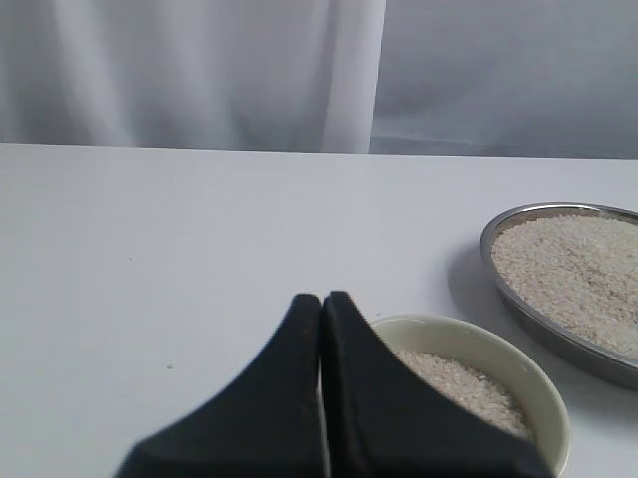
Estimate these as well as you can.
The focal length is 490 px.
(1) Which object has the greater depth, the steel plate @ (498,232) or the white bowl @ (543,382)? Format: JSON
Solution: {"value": "steel plate"}
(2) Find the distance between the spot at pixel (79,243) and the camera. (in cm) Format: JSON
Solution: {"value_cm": 46.9}
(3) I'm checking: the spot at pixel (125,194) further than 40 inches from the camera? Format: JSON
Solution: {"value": false}
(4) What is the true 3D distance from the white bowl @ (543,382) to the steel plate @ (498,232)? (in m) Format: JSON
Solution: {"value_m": 0.185}
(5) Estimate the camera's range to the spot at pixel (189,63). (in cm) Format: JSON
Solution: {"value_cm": 64.8}
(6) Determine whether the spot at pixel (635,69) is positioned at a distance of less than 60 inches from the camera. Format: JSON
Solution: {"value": true}
